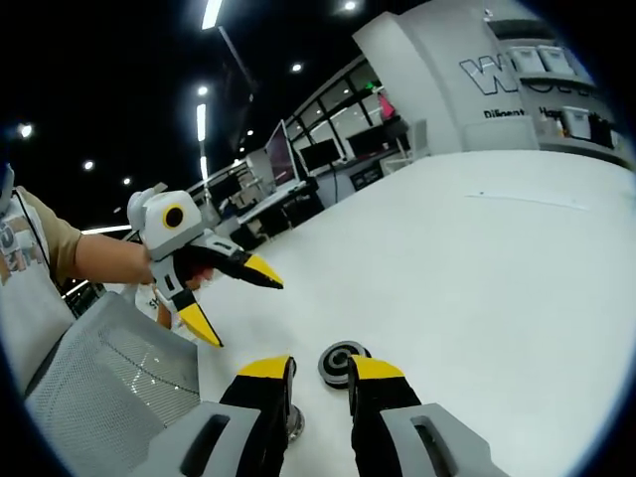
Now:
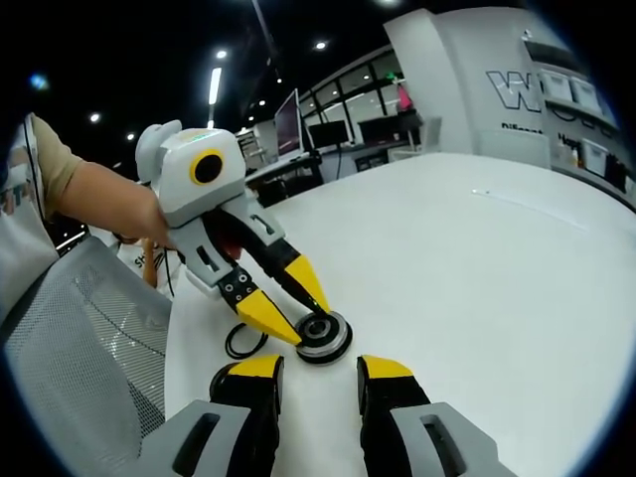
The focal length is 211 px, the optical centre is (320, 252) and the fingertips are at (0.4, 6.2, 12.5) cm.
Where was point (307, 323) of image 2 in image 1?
[330, 354]
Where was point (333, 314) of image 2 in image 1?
[352, 343]
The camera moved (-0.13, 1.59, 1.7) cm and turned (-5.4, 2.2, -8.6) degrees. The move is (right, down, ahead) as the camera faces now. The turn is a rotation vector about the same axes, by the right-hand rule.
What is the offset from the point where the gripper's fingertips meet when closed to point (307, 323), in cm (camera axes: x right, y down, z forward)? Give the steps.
Same point in image 1: (330, 354)
Lens distortion: small
Without the rotation = (330, 354) rotated by (5.4, -2.2, 8.6) degrees = (308, 330)
Parallax in y = 330 − 323 = 7 px, too small to triangulate
Depth ≈ 15.0 cm
Right of the camera ≈ -0.9 cm
Down from the camera ≈ 5.3 cm
From the fingertips = (right, down, depth) − fingertips = (-0.9, 5.3, 15.0) − (0.4, 6.2, 12.5) = (-1.3, -0.9, 2.5) cm
Is that point where the fingertips would close? no
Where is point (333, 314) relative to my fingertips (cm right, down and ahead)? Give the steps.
Same point in image 1: (352, 343)
Lens distortion: small
Without the rotation = (352, 343) rotated by (5.4, -2.2, 8.6) degrees = (331, 323)
Parallax in y = 323 − 314 = 9 px, too small to triangulate
Depth ≈ 15.2 cm
Right of the camera = (x − centre x) × depth ÷ focal length = (333 − 320) × 15.2 ÷ 211 = 0.9 cm
Down from the camera = (y − centre y) × depth ÷ focal length = (314 − 252) × 15.2 ÷ 211 = 4.5 cm
From the fingertips = (right, down, depth) − fingertips = (0.9, 4.5, 15.2) − (0.4, 6.2, 12.5) = (0.5, -1.7, 2.7) cm
Is that point where the fingertips would close? no
